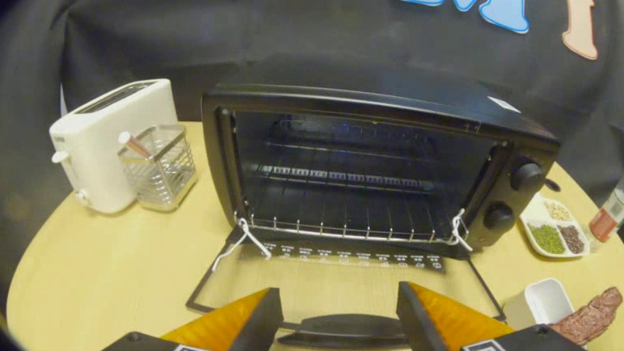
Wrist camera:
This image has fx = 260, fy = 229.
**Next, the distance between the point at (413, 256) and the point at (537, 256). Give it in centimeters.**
22.8 cm.

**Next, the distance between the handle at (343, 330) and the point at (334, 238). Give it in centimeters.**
13.6 cm.

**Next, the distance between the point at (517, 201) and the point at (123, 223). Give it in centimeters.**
54.0 cm.

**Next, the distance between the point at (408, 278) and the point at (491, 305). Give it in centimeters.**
12.1 cm.

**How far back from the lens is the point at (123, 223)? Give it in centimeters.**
32.1 cm.

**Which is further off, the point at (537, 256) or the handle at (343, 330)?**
The point at (537, 256).

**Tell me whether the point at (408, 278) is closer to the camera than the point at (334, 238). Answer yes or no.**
Yes.

